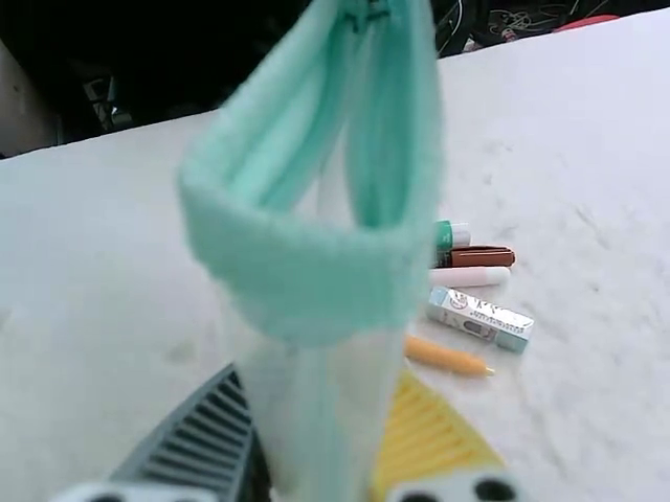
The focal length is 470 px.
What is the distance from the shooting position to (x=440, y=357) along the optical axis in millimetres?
270

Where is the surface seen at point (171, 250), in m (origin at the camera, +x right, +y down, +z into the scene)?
(-0.122, 0.000, 0.349)

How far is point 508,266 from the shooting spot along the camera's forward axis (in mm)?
315

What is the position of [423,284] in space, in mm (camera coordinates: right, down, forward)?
(55, 22, 299)

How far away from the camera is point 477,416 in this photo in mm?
249

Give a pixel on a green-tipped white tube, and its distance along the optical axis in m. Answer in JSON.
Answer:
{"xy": [453, 233], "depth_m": 0.326}

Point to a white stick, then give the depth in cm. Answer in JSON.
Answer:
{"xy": [469, 276], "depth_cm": 31.1}

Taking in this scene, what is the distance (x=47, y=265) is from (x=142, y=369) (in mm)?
131

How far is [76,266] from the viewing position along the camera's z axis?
1.133ft

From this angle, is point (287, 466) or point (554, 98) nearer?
point (287, 466)

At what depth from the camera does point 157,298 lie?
31.9cm

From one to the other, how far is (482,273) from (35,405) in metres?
0.281

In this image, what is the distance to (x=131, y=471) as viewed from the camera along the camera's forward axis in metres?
0.084

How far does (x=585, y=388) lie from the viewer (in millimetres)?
255

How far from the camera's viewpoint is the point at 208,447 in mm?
90

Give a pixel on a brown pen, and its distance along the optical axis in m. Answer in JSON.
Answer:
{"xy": [477, 257], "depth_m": 0.316}

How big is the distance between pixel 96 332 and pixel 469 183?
0.290 metres

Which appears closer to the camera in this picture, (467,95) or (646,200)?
(646,200)

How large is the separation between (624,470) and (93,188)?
41.8cm

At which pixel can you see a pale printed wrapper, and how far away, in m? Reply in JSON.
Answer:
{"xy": [479, 318], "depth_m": 0.273}

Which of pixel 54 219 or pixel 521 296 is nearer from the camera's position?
pixel 521 296
